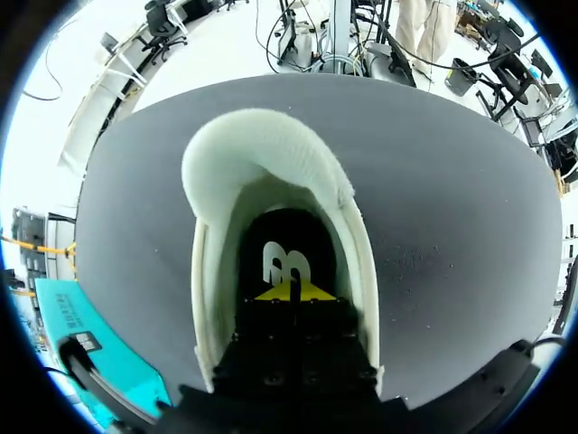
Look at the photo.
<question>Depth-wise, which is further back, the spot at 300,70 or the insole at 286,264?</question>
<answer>the spot at 300,70</answer>
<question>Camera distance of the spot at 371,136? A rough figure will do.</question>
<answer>15 cm</answer>
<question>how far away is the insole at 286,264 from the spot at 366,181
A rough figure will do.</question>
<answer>9 cm</answer>
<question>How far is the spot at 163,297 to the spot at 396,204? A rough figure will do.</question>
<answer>25 cm</answer>
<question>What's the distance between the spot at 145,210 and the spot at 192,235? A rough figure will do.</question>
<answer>9 cm</answer>
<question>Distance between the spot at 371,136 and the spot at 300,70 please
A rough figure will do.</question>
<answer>80 cm</answer>
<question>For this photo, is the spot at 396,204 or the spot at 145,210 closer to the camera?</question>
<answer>the spot at 396,204</answer>
